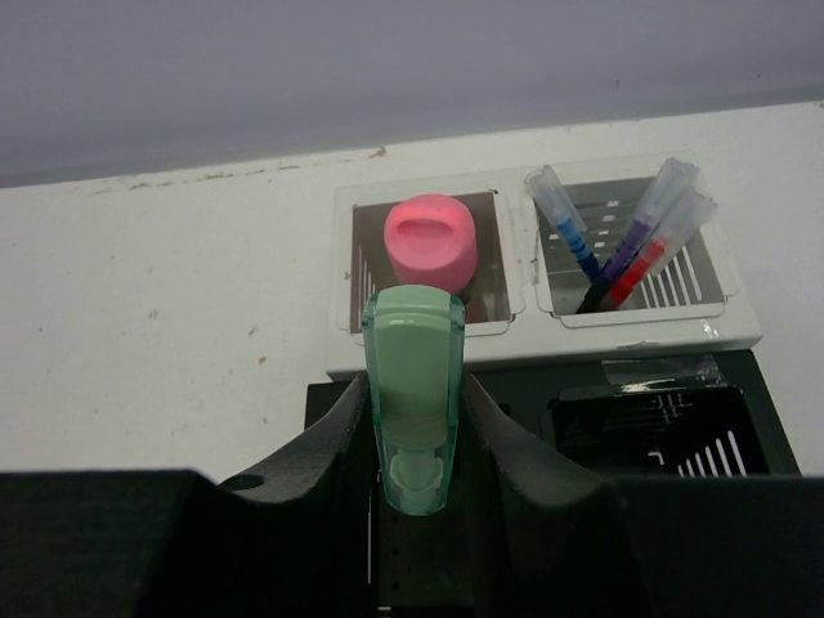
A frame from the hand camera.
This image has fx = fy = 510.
Q1. How far past the fingertips, in the pointing direction, is the pink glue stick at (430,240)?
A1. 0.087 metres

Q2. What is the distance between the camera and the mint highlighter at (412,341)?
A2. 0.120 metres

Q3. By how much, and which way, is the pink glue stick at (430,240) off to the side of the gripper?
A3. Right 0.005 metres

